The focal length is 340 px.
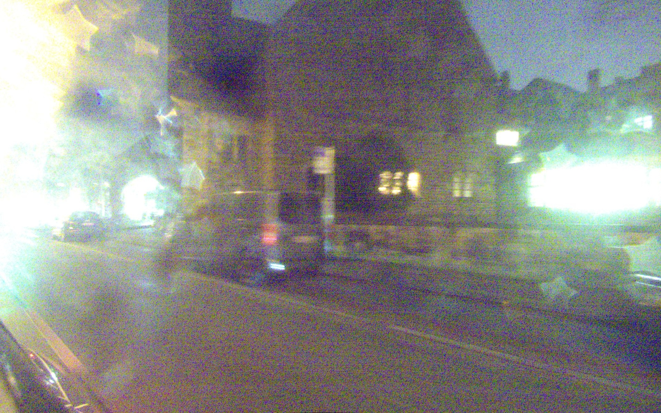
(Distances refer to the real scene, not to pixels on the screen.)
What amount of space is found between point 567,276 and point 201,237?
7.46m

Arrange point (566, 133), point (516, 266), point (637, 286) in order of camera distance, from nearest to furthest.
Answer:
point (637, 286), point (516, 266), point (566, 133)

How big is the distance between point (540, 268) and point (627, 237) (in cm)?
142

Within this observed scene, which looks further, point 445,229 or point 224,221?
point 445,229

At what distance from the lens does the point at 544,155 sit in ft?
79.2

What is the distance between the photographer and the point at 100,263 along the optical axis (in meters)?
10.2

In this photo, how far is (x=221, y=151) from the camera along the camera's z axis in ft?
63.2

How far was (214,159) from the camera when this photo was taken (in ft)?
62.7

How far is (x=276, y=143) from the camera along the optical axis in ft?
59.4

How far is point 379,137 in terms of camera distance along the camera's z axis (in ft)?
58.7

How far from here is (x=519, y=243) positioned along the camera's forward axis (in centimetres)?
691

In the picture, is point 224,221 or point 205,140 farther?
point 205,140

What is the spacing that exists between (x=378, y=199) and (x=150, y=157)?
3163 centimetres

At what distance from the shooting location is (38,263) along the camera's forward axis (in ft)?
33.4

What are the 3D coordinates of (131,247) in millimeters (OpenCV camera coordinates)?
(-8448, 1780, 14971)

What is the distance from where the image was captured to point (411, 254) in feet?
27.9

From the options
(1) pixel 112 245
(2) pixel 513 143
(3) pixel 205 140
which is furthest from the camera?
(2) pixel 513 143

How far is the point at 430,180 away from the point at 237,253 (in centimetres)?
1772

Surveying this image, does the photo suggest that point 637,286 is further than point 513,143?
No

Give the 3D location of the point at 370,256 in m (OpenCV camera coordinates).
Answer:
(1.21, 1.34, 9.26)

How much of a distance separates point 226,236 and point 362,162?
11395mm

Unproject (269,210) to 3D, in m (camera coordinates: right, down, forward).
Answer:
(-1.04, 0.09, 6.32)

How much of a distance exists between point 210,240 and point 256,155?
13261 mm
